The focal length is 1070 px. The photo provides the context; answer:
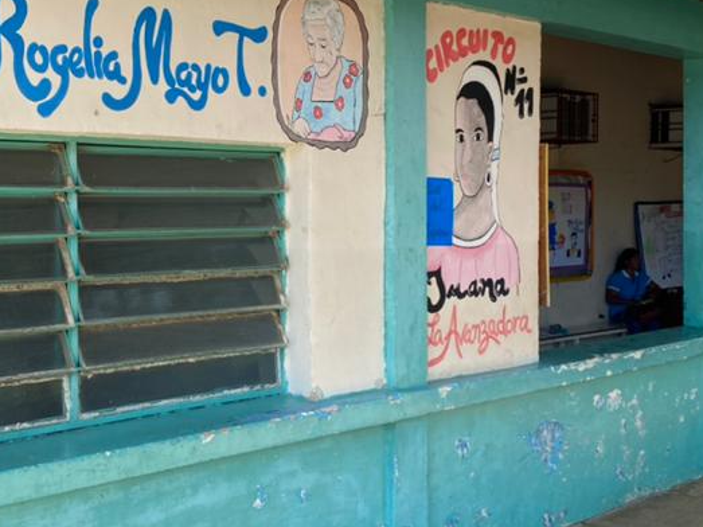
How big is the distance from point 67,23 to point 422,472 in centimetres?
247

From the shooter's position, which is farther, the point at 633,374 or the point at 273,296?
the point at 633,374

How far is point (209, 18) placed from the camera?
4.04 m

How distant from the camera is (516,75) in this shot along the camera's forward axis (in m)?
5.48

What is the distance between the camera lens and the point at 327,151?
4.49 meters

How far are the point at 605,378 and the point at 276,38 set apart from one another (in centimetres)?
284

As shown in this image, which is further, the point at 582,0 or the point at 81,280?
the point at 582,0

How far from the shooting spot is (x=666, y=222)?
10.2 metres

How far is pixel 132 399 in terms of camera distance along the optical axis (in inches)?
156

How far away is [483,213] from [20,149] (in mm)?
2479

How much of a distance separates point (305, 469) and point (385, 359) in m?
0.69

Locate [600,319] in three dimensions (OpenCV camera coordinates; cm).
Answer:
(220, 50, 953)

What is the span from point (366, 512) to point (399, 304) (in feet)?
3.02

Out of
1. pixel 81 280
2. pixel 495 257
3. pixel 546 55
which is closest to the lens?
pixel 81 280

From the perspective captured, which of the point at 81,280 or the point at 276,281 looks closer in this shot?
the point at 81,280

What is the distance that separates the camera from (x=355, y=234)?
182 inches

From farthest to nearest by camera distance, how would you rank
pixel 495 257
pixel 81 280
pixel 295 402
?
pixel 495 257, pixel 295 402, pixel 81 280

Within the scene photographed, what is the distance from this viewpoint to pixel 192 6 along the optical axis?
3973mm

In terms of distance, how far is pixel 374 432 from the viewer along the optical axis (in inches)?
181

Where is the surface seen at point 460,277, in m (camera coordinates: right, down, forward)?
(0.52, 0.07, 5.18)

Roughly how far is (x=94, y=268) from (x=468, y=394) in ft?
6.37

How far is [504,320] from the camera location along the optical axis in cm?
545

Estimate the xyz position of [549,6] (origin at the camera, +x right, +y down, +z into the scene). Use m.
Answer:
(1.01, -1.32, 5.53)
